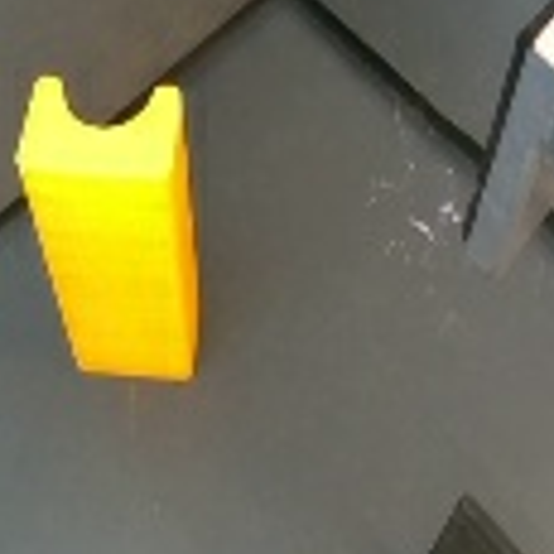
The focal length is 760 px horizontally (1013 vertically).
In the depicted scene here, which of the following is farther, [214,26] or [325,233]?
[214,26]

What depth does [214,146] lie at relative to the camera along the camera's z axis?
360 mm

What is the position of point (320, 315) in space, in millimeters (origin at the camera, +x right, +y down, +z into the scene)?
(18, 12, 324)

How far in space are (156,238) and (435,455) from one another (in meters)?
0.130

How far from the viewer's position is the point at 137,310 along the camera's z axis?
275mm

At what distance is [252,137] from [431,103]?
8.7 cm

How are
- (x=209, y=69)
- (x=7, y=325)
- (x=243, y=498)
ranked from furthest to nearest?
(x=209, y=69)
(x=7, y=325)
(x=243, y=498)

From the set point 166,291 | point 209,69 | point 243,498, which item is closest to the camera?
point 166,291

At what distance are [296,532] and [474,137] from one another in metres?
0.161

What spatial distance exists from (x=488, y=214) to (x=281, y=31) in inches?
10.95

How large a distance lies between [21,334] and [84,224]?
9.2 cm

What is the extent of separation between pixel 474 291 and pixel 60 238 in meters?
0.177

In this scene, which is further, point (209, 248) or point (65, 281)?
point (209, 248)

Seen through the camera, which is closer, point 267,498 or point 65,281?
point 65,281

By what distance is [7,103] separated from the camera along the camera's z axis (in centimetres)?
33.0

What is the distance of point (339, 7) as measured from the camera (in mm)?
386

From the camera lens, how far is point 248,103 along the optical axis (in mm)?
373

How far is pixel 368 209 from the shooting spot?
1.140 ft

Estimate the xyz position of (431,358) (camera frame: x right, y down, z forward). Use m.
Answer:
(0.064, 0.025, 0.316)

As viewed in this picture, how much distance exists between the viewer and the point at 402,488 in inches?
11.57

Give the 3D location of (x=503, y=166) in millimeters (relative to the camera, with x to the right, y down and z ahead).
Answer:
(37, -14, 123)

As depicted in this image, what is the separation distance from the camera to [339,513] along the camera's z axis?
0.289 metres

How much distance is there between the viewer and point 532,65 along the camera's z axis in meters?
0.108
